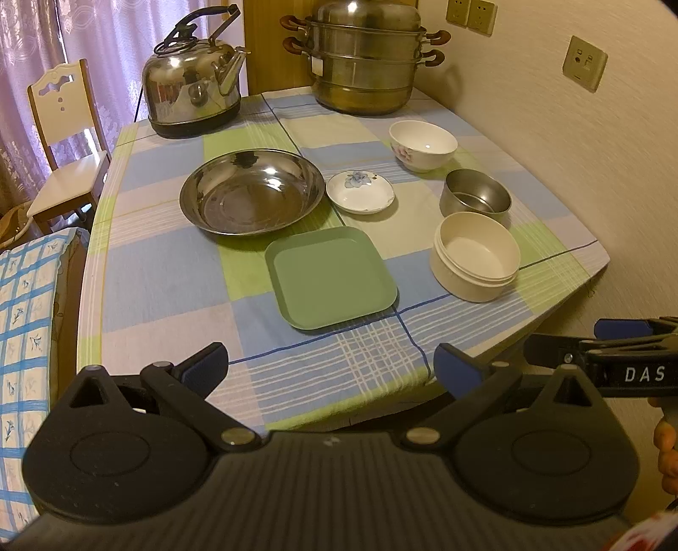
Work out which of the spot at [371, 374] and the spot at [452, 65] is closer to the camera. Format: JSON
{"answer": "spot at [371, 374]"}

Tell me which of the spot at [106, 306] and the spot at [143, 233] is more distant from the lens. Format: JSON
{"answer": "spot at [143, 233]"}

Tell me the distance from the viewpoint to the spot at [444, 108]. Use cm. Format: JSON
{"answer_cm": 75.6}

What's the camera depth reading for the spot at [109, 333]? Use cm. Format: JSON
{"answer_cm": 31.1}

